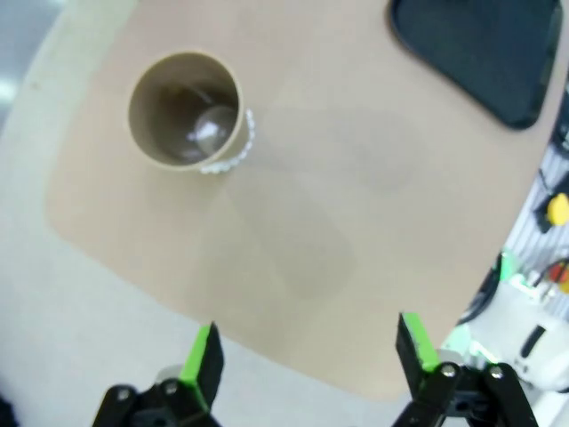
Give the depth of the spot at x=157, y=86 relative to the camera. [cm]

22.6 centimeters.

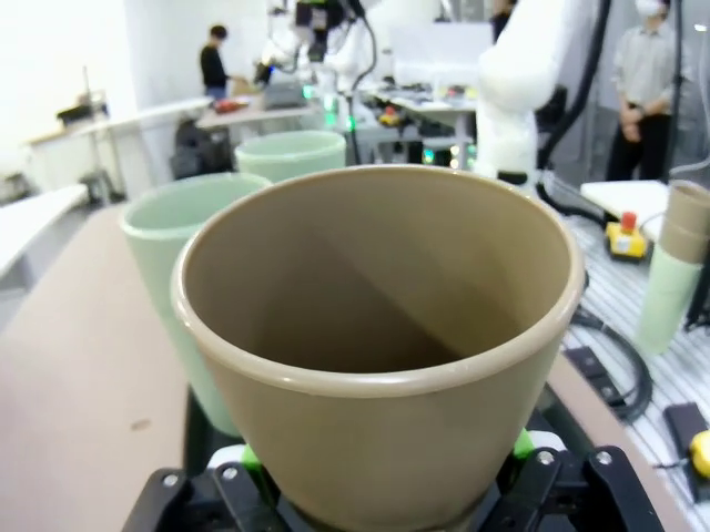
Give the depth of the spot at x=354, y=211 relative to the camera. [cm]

11.7 centimeters.

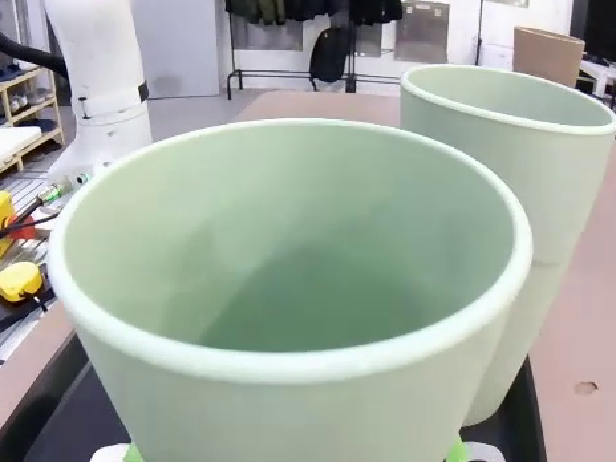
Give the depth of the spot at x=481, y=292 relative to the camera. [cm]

8.8 centimeters.

